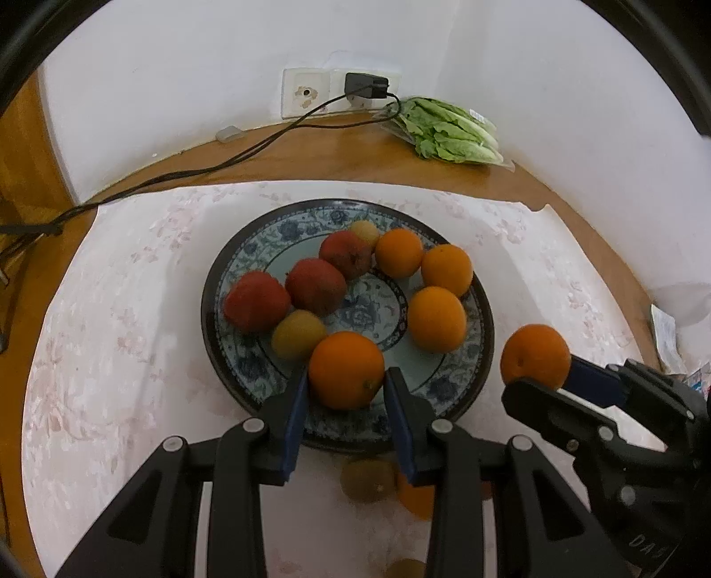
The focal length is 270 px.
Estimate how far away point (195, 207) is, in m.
0.206
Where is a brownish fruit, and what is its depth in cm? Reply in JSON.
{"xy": [314, 283], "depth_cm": 13.7}
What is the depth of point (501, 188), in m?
0.337
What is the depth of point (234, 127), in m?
0.309
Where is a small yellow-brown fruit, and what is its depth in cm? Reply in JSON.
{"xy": [294, 338], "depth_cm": 12.3}
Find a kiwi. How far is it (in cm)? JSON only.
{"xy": [366, 480], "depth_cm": 9.6}
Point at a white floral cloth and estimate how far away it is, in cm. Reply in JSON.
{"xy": [122, 376], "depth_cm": 11.6}
